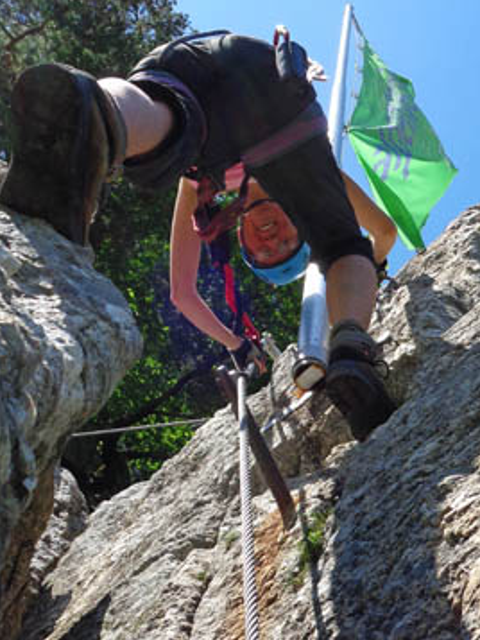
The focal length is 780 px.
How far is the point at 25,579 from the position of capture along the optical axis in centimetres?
340

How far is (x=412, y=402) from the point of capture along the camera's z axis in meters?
3.24

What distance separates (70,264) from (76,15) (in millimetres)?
12118

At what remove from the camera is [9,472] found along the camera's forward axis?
2.11 m

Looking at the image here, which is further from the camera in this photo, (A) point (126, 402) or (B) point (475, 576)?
(A) point (126, 402)

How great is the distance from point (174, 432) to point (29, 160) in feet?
29.7

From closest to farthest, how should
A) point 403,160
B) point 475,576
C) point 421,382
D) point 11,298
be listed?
point 475,576 → point 11,298 → point 421,382 → point 403,160

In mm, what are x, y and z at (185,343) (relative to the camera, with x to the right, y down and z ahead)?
(-885, 402, 12771)

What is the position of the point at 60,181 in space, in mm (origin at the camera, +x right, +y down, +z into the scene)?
(-652, -489, 2958)

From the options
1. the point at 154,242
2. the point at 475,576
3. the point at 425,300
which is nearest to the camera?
the point at 475,576

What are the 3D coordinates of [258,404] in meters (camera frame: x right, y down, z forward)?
(0.12, 0.54, 4.92)

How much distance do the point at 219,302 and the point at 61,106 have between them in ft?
31.4

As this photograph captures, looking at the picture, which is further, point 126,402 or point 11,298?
point 126,402

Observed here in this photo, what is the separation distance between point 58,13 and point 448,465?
13.3 metres

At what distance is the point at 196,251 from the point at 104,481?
7.81 meters

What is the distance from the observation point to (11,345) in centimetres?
219

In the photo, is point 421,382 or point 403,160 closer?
point 421,382

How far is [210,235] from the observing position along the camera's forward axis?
4.07 meters

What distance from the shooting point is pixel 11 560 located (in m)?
3.03

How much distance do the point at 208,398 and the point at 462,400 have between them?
31.6 ft

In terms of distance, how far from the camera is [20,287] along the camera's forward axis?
8.83 ft

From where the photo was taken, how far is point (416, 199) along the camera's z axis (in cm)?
695

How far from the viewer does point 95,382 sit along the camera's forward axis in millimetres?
2727
